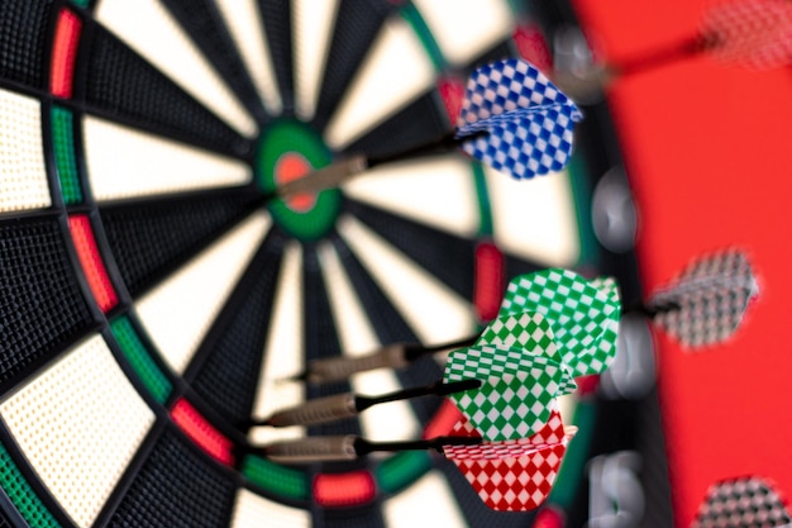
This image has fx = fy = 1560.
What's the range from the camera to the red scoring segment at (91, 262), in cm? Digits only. 47.2
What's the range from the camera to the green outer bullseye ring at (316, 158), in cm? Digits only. 56.1
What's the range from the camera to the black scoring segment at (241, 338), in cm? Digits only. 51.9
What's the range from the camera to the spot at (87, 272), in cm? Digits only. 47.0
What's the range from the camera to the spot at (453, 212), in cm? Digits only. 61.6
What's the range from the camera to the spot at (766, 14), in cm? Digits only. 60.9
